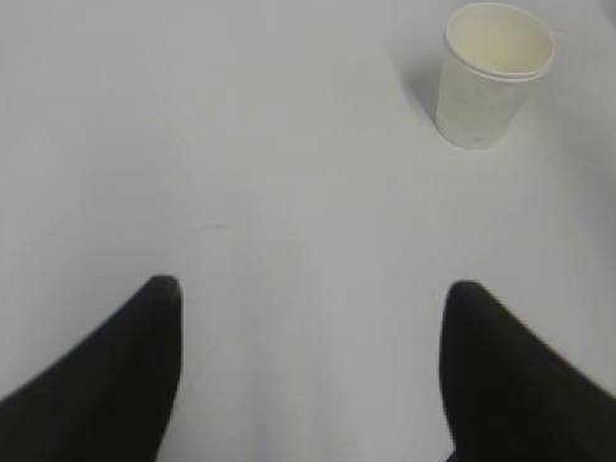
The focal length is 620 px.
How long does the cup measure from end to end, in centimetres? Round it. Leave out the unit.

10

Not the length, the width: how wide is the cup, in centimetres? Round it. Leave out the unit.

6

